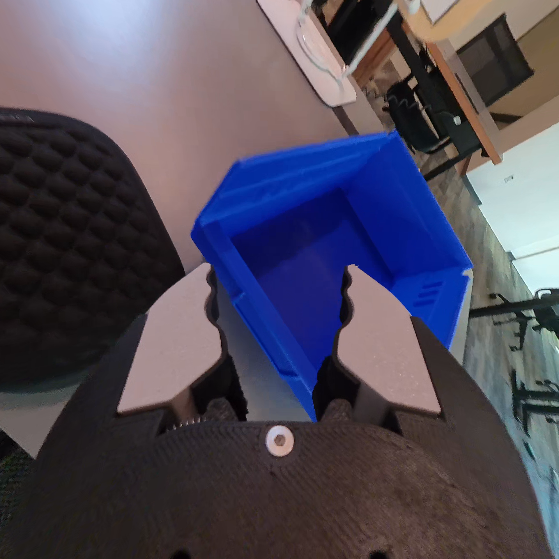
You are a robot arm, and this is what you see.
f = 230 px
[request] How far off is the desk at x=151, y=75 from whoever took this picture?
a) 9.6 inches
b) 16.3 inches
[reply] a
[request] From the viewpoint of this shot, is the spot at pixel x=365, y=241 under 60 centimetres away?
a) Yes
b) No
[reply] a
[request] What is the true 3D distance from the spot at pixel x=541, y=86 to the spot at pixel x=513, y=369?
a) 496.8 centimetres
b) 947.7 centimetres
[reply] a
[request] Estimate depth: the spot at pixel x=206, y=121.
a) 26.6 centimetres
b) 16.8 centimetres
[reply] a
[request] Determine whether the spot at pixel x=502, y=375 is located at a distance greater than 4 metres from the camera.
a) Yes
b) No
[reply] b
